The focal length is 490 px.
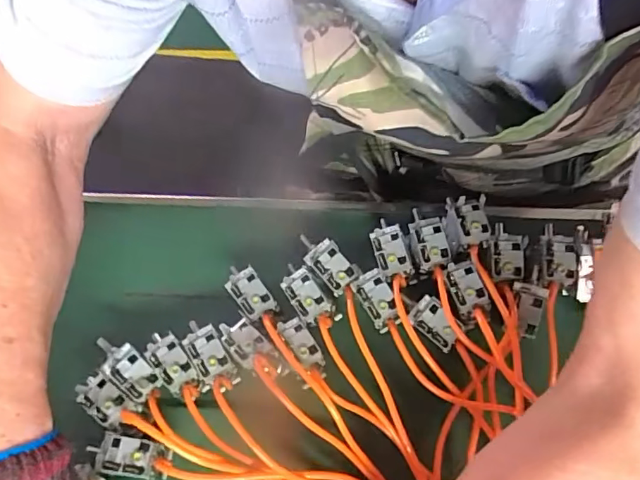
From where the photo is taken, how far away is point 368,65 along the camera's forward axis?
30.1cm

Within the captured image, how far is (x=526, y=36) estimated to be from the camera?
0.219m

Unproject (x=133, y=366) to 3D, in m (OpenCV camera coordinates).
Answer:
(-0.133, 0.090, 0.344)

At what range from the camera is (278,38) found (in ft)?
0.963

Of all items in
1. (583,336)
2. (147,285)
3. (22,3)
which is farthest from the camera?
(147,285)

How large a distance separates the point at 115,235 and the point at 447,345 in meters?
0.348

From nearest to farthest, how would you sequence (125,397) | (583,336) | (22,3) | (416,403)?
(583,336) → (22,3) → (125,397) → (416,403)

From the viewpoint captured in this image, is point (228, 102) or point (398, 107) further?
point (228, 102)

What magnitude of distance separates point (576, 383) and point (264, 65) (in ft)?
0.877

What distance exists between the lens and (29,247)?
1.010ft

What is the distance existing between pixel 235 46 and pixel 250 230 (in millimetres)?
240

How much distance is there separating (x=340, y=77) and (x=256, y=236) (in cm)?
25.4

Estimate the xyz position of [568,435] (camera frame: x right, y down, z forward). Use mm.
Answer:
(123, 96, 234)

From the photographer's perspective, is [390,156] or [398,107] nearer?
[398,107]

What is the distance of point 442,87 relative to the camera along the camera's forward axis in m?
0.293

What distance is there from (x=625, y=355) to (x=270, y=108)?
15.99 inches

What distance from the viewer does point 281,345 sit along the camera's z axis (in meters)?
0.338

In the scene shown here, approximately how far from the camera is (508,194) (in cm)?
46.5

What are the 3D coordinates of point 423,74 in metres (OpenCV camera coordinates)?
(0.061, -0.097, 0.290)

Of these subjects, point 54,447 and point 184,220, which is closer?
point 54,447

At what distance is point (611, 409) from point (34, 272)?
1.088 feet

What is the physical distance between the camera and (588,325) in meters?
0.250

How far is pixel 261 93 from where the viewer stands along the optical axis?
0.519 m
